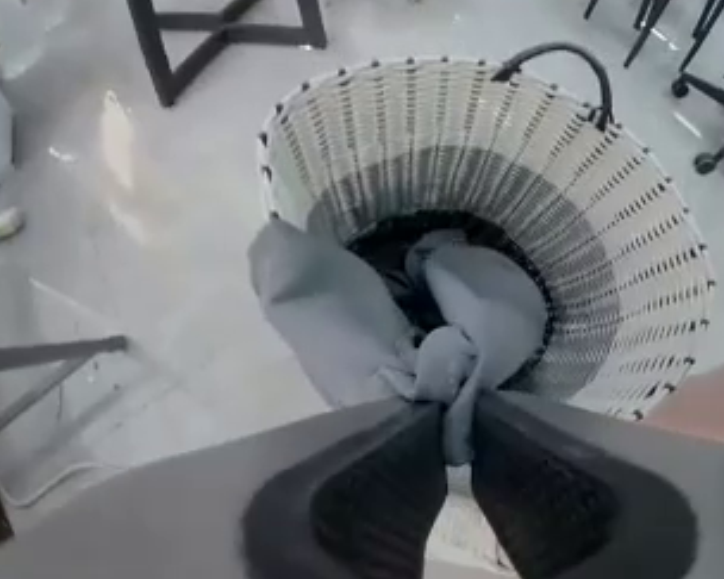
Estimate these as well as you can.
Query: What's the range from the camera to the spot at (527, 32)?
(A) 94 cm
(B) 150 cm
(C) 59 cm
(D) 37 cm
Result: A
Query: is the camera less than 130 cm away from the spot at (632, 122)
(A) No
(B) Yes
Result: B
Query: how far away is the spot at (203, 294) from the spot at (632, 122)
(A) 80 cm
(B) 122 cm
Result: B
Query: Looking at this photo, what's the depth of the spot at (491, 72)?
(A) 20 cm
(B) 33 cm
(C) 12 cm
Result: B
Query: what's the gap in depth from the spot at (294, 144) to the spot at (203, 294)
(A) 34 cm
(B) 19 cm
Result: A
Query: How much is the distance from the spot at (186, 380) to the spot at (491, 72)?
(A) 40 cm
(B) 119 cm
(C) 69 cm
Result: C
Query: How far off is the spot at (277, 375) from whoever took this picture?
(A) 36 cm
(B) 117 cm
(C) 20 cm
(D) 65 cm
Result: D
